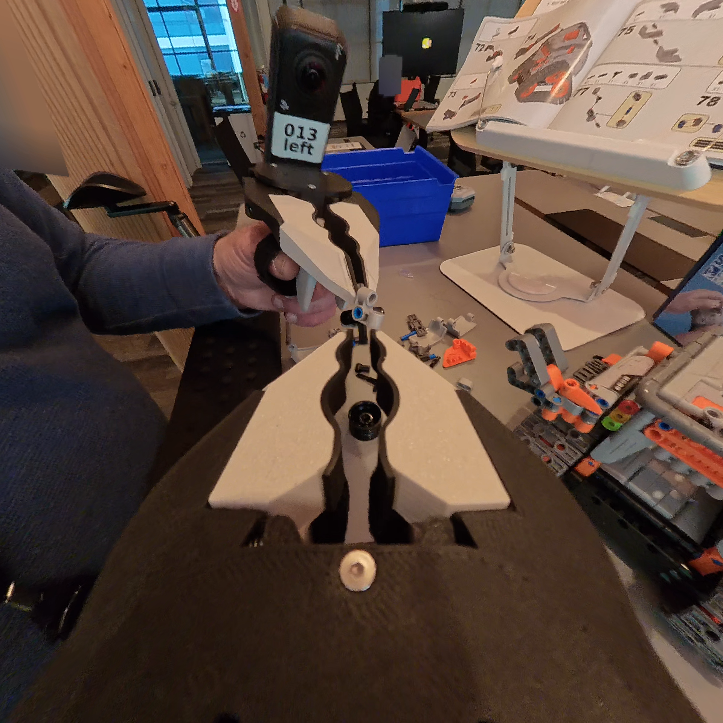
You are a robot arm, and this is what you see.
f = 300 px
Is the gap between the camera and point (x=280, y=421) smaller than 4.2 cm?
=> No
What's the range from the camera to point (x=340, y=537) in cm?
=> 21.5
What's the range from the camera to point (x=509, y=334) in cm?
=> 35.7
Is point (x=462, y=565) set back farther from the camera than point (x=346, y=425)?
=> No
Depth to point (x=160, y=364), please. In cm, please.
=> 185.2
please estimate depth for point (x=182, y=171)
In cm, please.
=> 408.4
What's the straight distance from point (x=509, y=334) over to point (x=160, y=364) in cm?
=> 205.0
